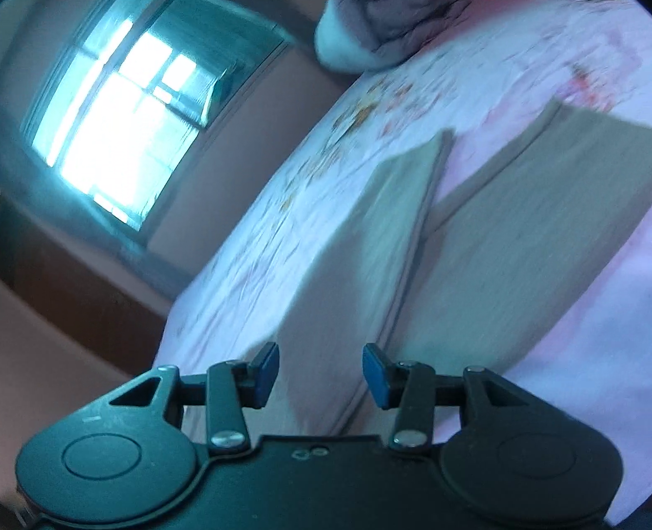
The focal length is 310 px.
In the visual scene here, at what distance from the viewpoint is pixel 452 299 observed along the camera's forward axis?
0.207 m

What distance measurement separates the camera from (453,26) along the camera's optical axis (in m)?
0.602

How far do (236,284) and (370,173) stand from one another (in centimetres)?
42.8

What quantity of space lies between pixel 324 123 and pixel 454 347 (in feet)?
3.592

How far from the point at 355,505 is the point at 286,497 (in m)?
0.012

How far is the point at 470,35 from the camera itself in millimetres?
474

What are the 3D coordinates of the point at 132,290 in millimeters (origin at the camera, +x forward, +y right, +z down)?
(1892, -1378, 170)

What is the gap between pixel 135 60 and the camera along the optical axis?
4.593ft

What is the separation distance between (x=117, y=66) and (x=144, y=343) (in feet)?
6.700

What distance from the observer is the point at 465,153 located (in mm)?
284

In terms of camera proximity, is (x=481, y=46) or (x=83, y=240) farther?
(x=83, y=240)

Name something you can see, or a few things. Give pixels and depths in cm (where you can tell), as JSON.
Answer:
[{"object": "tan pants", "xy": [516, 228], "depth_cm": 19.0}, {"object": "window", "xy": [120, 120]}]

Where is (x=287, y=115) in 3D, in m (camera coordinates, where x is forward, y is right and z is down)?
(1.637, -0.221, -0.867)

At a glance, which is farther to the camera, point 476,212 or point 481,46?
point 481,46

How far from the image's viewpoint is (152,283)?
173.0 cm

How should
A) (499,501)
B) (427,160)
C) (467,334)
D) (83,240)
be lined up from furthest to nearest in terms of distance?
1. (83,240)
2. (427,160)
3. (467,334)
4. (499,501)

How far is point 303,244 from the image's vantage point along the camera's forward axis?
512mm

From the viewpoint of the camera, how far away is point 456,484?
0.041 m
